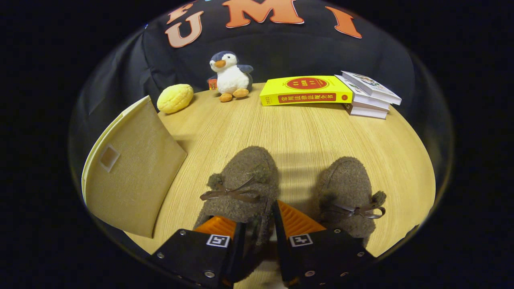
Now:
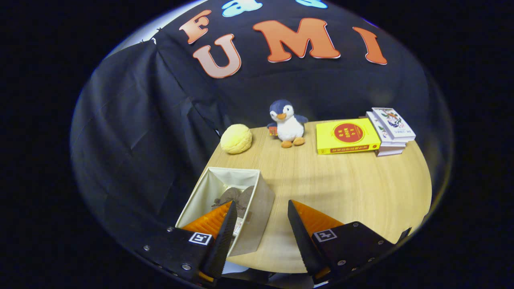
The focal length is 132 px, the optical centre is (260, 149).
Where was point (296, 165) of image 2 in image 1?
[228, 118]
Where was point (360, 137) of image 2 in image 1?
[323, 86]
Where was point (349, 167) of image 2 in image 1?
[306, 121]
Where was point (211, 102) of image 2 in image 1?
[169, 73]
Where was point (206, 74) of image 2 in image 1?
[169, 46]
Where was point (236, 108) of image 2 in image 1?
[192, 77]
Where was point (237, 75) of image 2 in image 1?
[195, 42]
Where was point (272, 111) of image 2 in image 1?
[211, 61]
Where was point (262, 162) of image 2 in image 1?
[192, 117]
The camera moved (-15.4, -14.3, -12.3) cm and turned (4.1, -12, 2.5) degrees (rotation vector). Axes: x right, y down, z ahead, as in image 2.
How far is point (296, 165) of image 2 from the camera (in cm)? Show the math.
Same point in image 1: (228, 118)
Lens distortion: too large to triangulate
Depth by eye ≈ 49.4 cm
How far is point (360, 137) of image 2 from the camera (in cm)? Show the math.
Same point in image 1: (323, 86)
Lens distortion: too large to triangulate
Depth by eye ≈ 40.3 cm
